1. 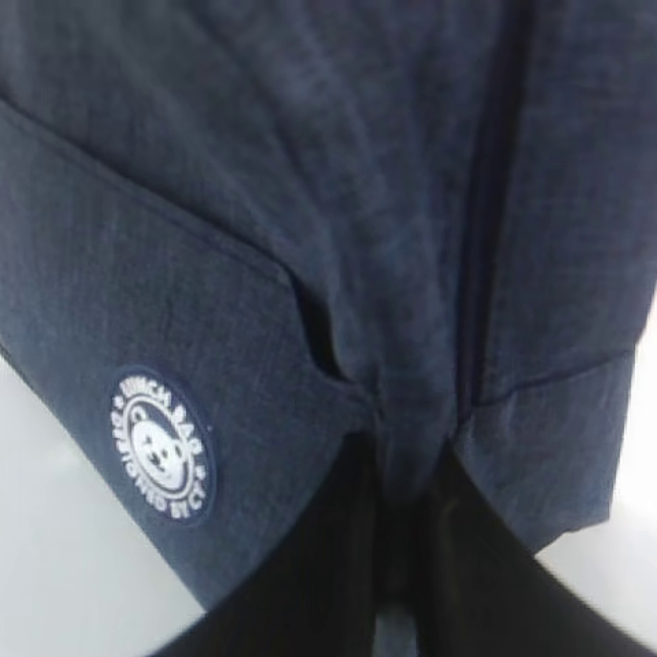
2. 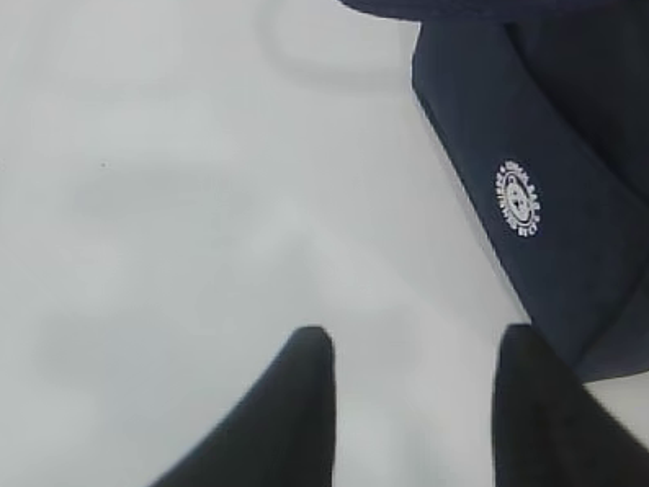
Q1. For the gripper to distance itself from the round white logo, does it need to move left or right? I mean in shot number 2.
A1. left

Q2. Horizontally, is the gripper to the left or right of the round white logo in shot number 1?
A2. right

